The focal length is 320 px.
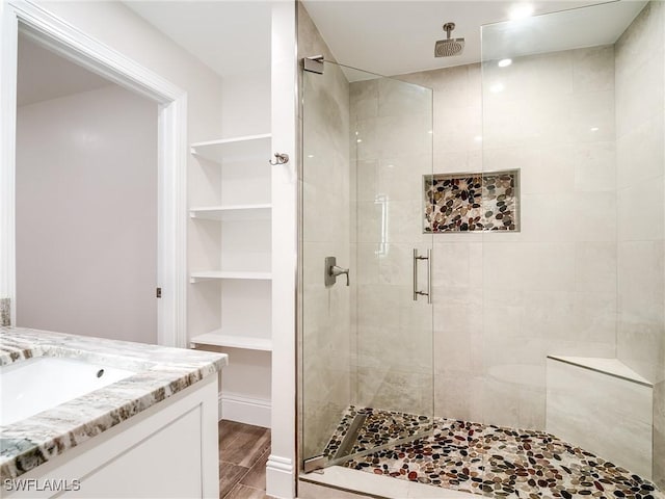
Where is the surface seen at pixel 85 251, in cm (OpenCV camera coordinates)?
(-210, 1, 276)

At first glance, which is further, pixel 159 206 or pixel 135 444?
pixel 159 206

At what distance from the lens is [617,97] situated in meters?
1.67

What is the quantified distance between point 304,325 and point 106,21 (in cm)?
185

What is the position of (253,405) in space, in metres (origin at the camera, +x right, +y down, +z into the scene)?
(-0.56, 1.11, 2.30)

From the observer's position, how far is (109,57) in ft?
5.45

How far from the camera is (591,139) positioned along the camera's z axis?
5.61ft

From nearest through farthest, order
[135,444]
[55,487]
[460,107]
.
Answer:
[55,487] → [135,444] → [460,107]

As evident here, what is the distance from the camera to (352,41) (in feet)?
6.52

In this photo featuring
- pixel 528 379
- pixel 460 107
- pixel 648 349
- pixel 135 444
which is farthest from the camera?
pixel 460 107

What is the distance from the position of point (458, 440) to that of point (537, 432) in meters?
0.44

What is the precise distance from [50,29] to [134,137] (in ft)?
4.07

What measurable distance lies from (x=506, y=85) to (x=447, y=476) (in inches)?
84.6

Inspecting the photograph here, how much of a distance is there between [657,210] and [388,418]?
1.76 m

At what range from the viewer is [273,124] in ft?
5.35

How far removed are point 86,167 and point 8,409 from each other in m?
2.51

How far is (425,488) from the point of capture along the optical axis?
5.03 ft

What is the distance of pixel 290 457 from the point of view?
1.58 metres

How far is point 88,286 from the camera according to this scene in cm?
276

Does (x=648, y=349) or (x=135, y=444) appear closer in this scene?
(x=135, y=444)

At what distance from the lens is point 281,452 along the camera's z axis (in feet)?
5.25

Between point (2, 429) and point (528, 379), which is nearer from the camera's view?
point (2, 429)

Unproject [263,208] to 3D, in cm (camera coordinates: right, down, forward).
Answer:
(-42, -25, 197)
